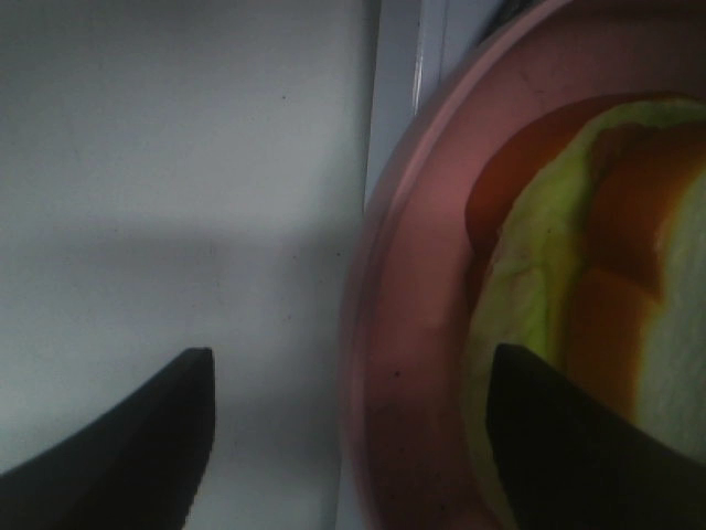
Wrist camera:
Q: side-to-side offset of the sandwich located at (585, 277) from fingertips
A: Taken left-right from the claw, the sandwich located at (585, 277) is located 6.9 cm to the right.
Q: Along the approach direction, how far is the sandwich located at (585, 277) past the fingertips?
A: Ignoring sideways offset, the sandwich located at (585, 277) is ahead of the fingertips along the approach axis by 4.6 cm.
